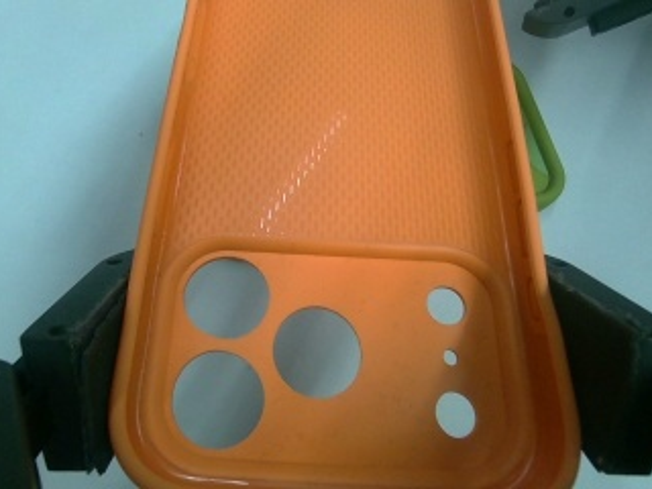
1. Estimate the camera's range to pixel (96,282).
About 7.4 centimeters.
2. How far does pixel (545,125) lie from the point of view of this shot?
About 20.2 centimeters.
3. Could you estimate how far pixel (182,225) is from the camera?
About 8.3 centimeters.
4. pixel (113,43) or pixel (459,92) nearer to camera
Pixel (459,92).
